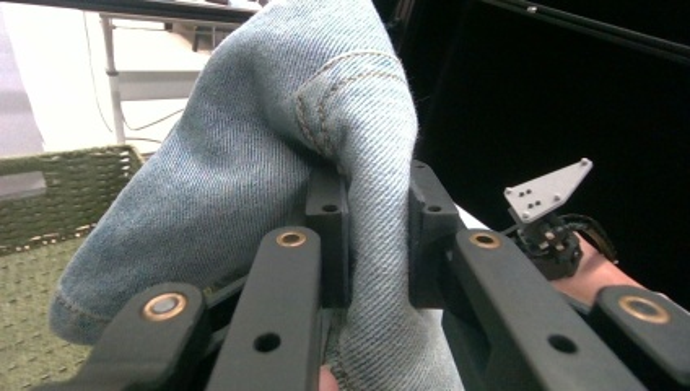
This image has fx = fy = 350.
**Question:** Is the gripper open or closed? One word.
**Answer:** Closed

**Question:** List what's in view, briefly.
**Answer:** Denim garment, black gripper, green woven basket, metal bracket, part of an arm

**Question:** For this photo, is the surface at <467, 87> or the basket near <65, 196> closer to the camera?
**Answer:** basket near <65, 196>

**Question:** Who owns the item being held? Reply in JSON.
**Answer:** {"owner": null, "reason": "can't tell from the photo"}

